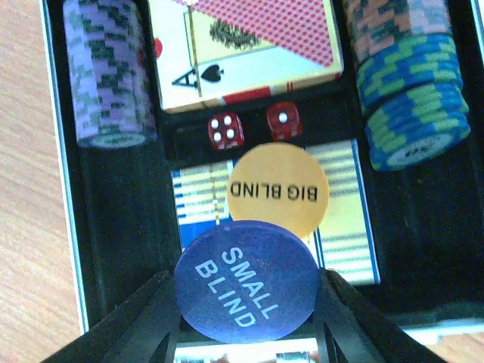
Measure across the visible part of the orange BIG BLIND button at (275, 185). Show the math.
Real span ≈ 4.6 cm
Opposite edges: (232, 173), (328, 200)
Span in the image = √((328 − 232)² + (200 − 173)²) = 100 px
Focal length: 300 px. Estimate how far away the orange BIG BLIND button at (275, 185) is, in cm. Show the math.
Distance from the camera = focal length × real span ÷ span in the image = 300 × 4.6 ÷ 100 = 13.8 cm
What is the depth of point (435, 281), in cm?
13.2
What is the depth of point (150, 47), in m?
0.160
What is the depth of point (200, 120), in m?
0.158
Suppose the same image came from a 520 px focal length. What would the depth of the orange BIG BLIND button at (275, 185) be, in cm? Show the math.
Distance from the camera = focal length × real span ÷ span in the image = 520 × 4.6 ÷ 100 = 23.9 cm
